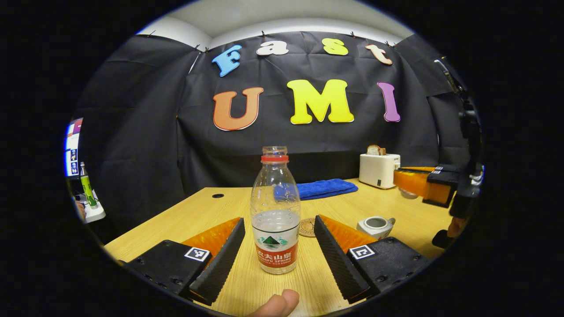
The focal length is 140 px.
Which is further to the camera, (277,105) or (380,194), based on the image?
(277,105)

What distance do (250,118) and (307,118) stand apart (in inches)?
11.11

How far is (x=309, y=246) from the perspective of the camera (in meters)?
0.218

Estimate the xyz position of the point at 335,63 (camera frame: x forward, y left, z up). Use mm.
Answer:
(626, -338, 698)

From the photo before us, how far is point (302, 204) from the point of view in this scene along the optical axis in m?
0.438

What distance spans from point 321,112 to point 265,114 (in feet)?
0.939

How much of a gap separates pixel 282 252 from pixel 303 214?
255mm

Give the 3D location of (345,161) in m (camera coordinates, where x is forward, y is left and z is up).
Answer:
(0.674, -0.333, -0.002)

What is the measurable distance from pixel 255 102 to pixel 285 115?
0.592ft

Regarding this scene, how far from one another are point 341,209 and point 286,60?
903mm

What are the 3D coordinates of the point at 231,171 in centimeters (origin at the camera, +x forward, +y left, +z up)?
(69.5, 25.4, -5.9)

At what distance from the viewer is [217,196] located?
1.769 feet

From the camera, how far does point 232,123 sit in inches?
26.64

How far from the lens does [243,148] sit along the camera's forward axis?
2.212 feet

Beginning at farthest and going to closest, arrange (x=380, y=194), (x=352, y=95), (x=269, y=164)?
1. (x=352, y=95)
2. (x=380, y=194)
3. (x=269, y=164)

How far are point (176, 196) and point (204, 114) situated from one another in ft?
1.841

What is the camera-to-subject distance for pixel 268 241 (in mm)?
126

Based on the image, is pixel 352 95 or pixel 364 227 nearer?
pixel 364 227

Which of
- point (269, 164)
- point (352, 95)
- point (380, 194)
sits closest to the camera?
point (269, 164)

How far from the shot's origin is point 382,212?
0.954 ft

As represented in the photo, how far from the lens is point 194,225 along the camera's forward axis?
28.0cm

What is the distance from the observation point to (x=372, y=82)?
1.973 feet
